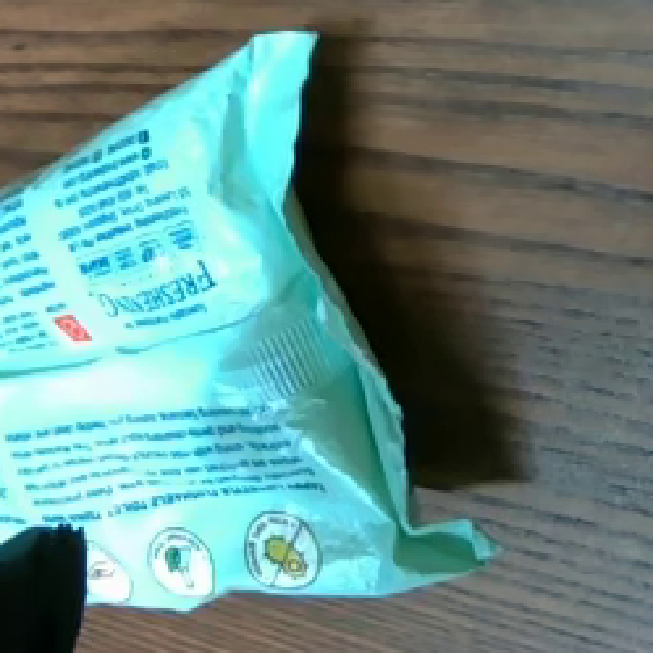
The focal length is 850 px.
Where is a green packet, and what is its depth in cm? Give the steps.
Position in the image: (116, 350)
Edge pixels: (59, 162), (213, 597)
Span in the image = sqrt((213 - 59)^2 + (597 - 162)^2) = 461 px
Real span: about 7.0 cm
Depth = focal length * real span / span in the image = 850 * 7.0 / 461 = 12.9 cm
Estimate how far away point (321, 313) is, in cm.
11.0
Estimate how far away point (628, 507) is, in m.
0.125
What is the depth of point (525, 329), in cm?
12.1
